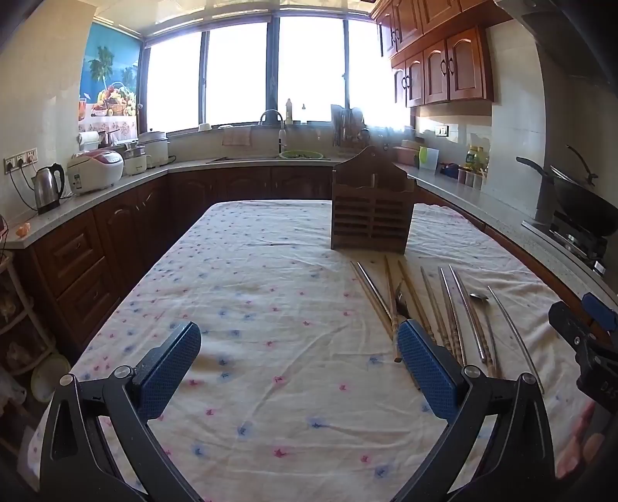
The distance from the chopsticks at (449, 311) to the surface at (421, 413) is 0.162 m.
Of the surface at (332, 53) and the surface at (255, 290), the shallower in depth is the surface at (255, 290).
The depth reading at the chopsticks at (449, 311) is 0.263 m.
